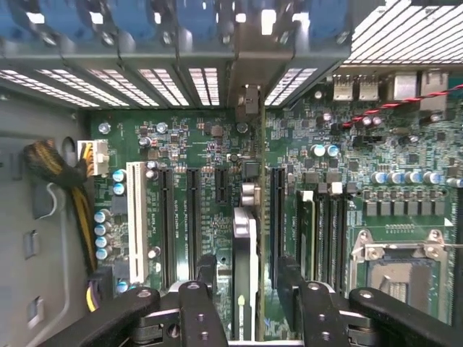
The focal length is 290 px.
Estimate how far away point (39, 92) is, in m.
0.147
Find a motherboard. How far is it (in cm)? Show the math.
Location: (357, 200)
Edge pixels: (96, 219), (457, 206)
Span in the image = √((457 − 96)² + (219 − 206)²) = 361 px
Actual span ≈ 27.3 cm
Distance = focal length × actual span ÷ span in the image = 290 × 27.3 ÷ 361 = 21.9 cm
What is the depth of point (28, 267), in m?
0.152
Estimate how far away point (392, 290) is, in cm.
21.9
